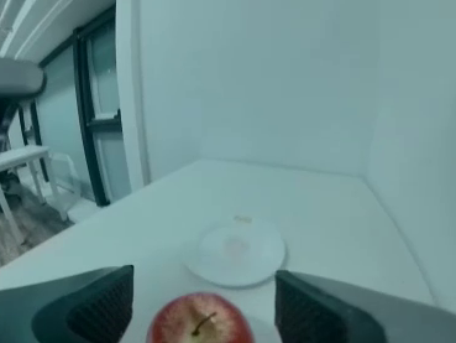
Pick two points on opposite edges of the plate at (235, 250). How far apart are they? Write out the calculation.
True span ≈ 15.0 cm
Edge pixels: (185, 253), (286, 253)
Span in pixels = 286 - 185 = 101 px
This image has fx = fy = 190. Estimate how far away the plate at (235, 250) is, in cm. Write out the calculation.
Depth = focal length × true span / span in pixels = 190 × 15.0 / 101 = 28.2 cm
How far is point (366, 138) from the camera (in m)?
0.471
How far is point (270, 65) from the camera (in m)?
0.542
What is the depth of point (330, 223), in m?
0.314
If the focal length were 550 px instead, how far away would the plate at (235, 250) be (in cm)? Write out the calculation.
Depth = focal length × true span / span in pixels = 550 × 15.0 / 101 = 81.7 cm
